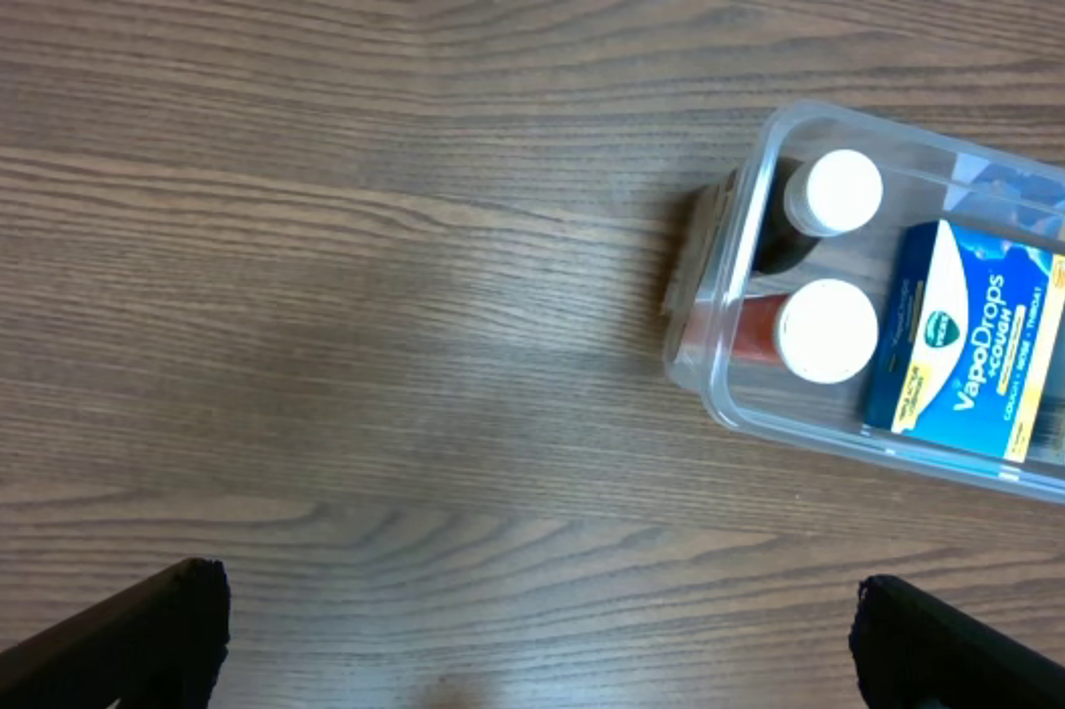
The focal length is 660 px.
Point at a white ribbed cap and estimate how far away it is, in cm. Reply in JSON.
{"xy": [833, 184], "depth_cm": 23.6}
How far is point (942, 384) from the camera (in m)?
0.335
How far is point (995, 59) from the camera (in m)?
0.365
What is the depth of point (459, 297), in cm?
33.8
